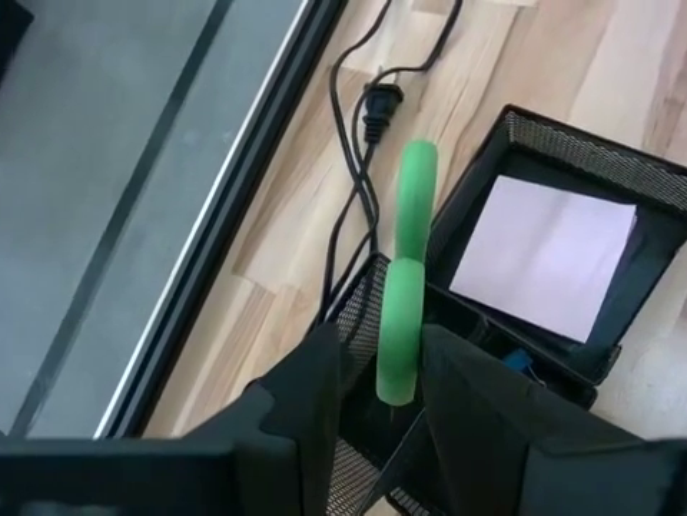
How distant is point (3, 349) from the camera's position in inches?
66.71

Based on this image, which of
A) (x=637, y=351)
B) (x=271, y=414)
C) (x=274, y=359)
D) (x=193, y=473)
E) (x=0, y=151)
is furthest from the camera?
(x=0, y=151)

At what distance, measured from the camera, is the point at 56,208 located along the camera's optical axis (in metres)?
1.750

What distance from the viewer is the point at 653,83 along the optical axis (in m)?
0.262

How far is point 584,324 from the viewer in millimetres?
236

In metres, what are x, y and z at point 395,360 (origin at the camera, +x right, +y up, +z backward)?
(0.012, -0.023, -0.103)

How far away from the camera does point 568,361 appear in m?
0.239

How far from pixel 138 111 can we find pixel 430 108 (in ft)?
5.489

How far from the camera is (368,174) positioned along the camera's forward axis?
313 millimetres

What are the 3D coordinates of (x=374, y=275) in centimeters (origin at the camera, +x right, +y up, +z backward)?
(1.8, -1.1, -28.1)

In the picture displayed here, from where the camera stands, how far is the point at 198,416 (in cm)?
31.8

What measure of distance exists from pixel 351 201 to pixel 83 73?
6.585ft

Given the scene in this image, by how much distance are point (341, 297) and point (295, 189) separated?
94 mm

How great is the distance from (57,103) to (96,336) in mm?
1013

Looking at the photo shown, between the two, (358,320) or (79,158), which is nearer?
(358,320)

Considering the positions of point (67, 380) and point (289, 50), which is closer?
point (289, 50)

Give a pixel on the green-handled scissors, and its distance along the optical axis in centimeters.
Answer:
[404,273], 11.2 centimeters

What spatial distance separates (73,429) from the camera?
1.497 meters
